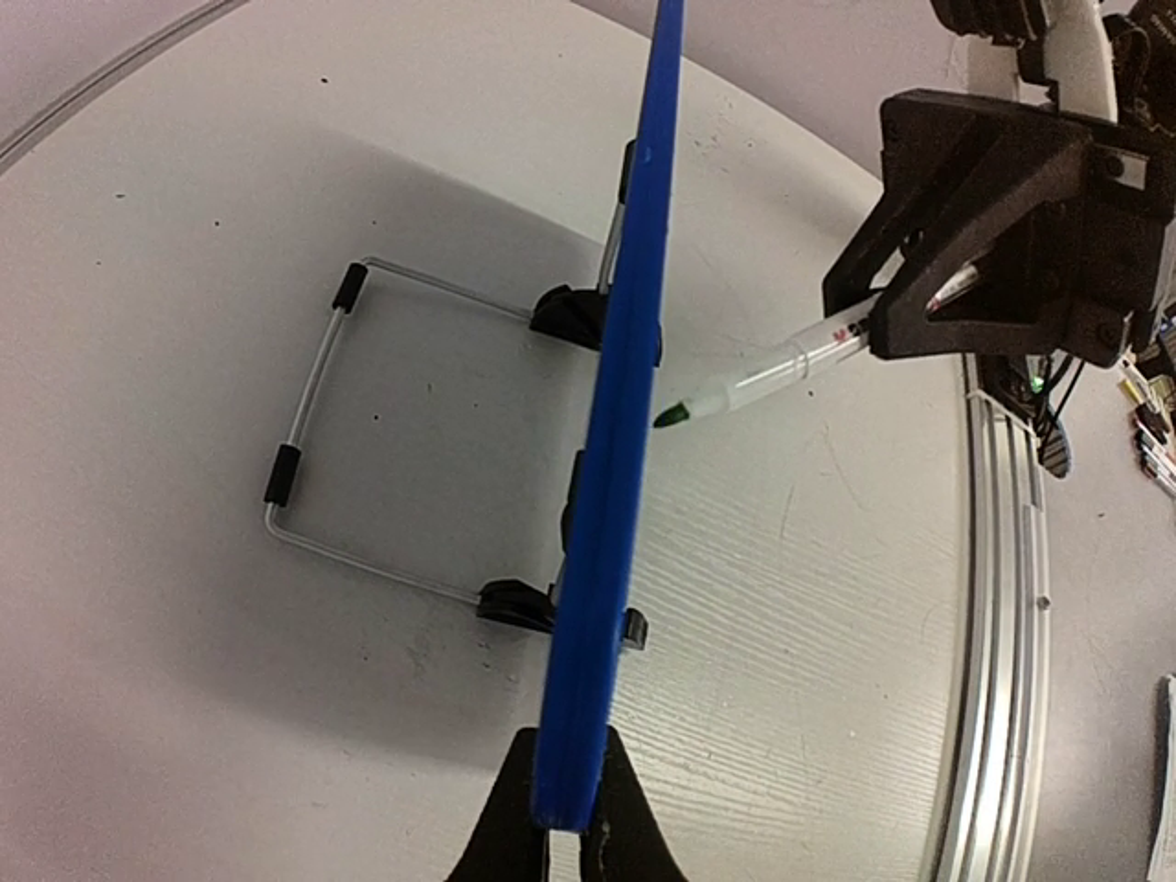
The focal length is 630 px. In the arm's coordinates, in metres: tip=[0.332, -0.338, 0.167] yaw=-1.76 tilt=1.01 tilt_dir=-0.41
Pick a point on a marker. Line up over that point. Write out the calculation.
Marker: pixel (835, 339)
Where the gripper would land: (443, 749)
Gap right in the image ≈ 0.053 m
Gap up in the image ≈ 0.079 m
Image right, in the arm's axes = (cos(yaw), sin(yaw)) = (cos(-1.76), sin(-1.76)) = (-0.188, -0.982)
Image up, in the arm's axes = (-sin(yaw), cos(yaw)) = (0.982, -0.188)
Move = gap right * image right + gap up * image up = 0.053 * (-0.188, -0.982) + 0.079 * (0.982, -0.188) = (0.068, -0.067) m
New position = tip + move = (0.332, -0.338) + (0.068, -0.067) = (0.400, -0.405) m
Length of the move = sqrt(0.068^2 + (-0.067)^2) = 0.095 m
Already lined up (within 0.02 m)? 0.095 >= 0.02, so no
